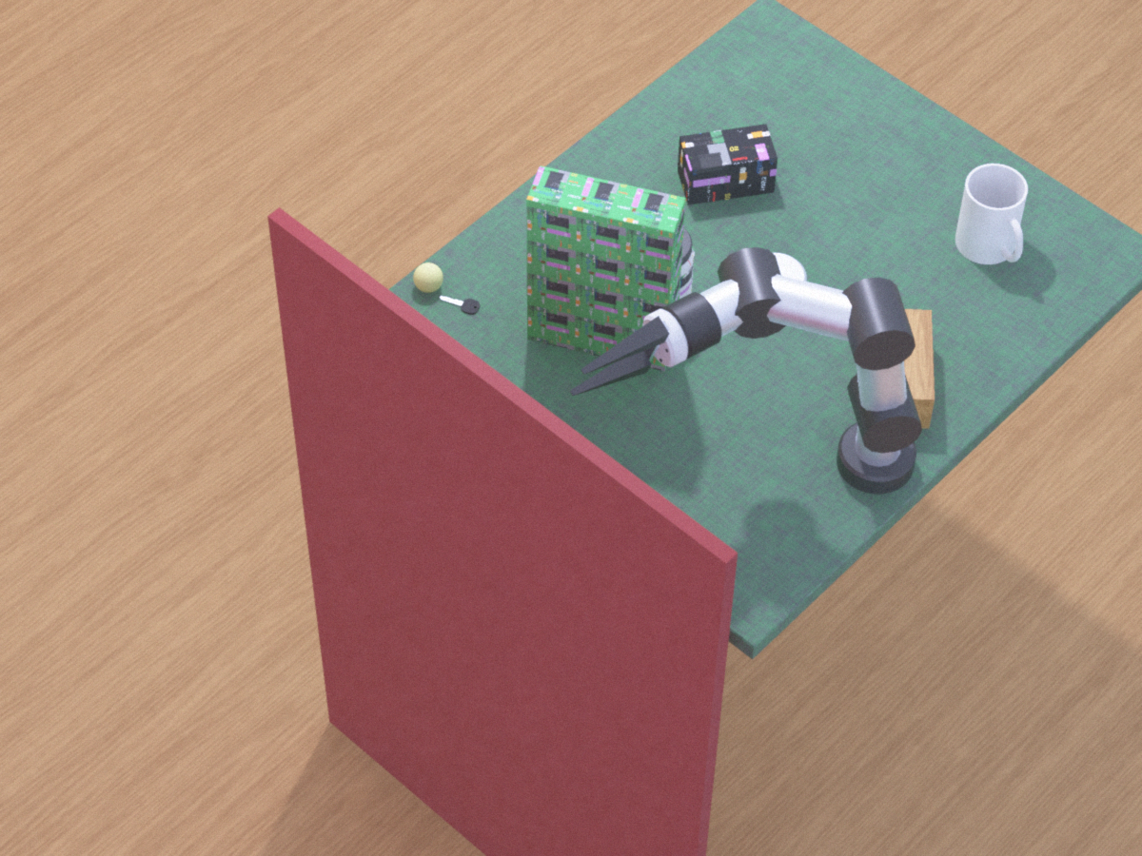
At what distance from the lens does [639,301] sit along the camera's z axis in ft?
11.363

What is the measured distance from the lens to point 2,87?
514.4cm

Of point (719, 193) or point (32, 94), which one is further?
point (32, 94)

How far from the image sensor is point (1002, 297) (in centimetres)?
364.5

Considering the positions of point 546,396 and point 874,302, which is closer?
point 874,302

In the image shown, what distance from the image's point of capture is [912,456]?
11.289ft

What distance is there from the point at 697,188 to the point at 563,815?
91.0 centimetres

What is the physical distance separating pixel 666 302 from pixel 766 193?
37.5 centimetres

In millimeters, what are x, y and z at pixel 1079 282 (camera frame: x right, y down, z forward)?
(690, -198, 3662)

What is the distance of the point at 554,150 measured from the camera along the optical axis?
506.0cm

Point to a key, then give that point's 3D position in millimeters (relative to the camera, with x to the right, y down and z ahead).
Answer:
(464,305), at (-142, -164, 3623)

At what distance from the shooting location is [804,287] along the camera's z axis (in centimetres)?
325.6

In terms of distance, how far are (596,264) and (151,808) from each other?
1.320m

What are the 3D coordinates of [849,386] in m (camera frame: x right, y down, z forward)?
(0.350, -0.052, 3.393)

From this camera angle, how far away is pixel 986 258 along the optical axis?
3.669 m

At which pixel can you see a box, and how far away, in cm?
(727,164), 368.7 cm

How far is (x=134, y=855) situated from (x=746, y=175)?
4.718ft

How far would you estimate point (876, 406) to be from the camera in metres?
3.330

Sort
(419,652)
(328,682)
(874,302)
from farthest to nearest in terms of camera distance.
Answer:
1. (328,682)
2. (419,652)
3. (874,302)
